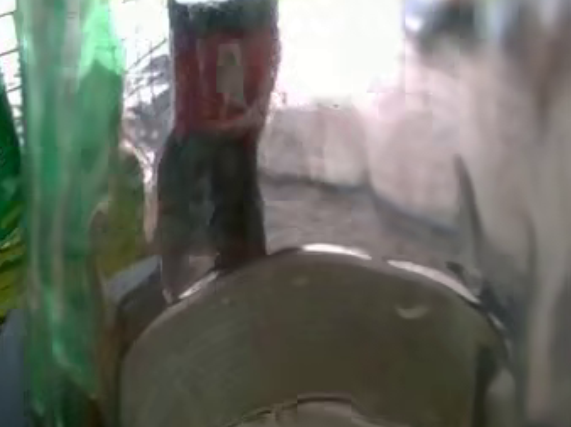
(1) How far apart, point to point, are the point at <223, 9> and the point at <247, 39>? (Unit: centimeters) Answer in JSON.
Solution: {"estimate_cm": 0.3}
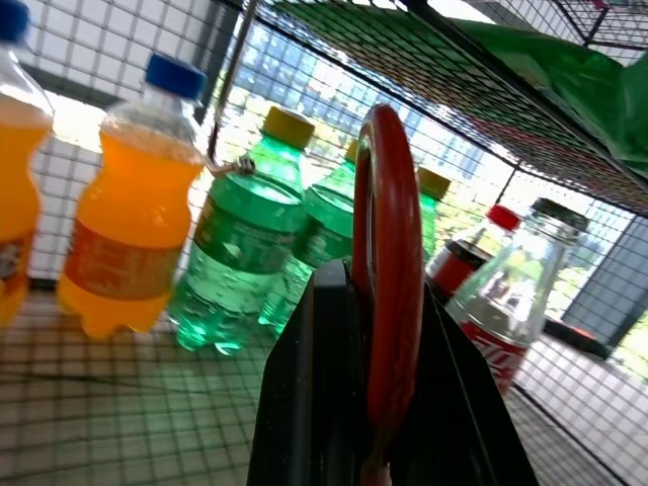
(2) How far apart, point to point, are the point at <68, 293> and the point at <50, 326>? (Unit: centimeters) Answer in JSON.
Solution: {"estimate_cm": 2.9}
